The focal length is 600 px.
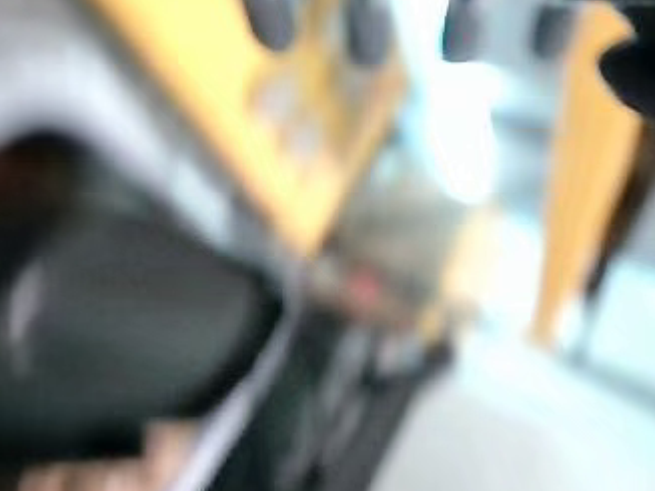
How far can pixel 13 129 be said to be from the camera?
24.3cm

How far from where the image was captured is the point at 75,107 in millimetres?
262

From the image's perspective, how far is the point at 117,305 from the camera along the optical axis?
29.1cm

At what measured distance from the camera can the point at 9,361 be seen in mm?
247

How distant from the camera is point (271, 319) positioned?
46.6 cm

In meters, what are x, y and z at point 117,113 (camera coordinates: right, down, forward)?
(-0.097, -0.062, 0.286)

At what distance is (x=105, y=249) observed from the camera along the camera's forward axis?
0.26 metres

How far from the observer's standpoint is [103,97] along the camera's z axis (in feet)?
0.92

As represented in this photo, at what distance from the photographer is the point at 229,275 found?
1.220ft

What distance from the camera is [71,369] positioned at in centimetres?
28.6

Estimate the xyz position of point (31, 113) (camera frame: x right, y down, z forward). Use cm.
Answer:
(-11.6, -5.3, 24.8)

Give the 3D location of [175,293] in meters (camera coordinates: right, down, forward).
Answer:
(-0.078, 0.024, 0.329)
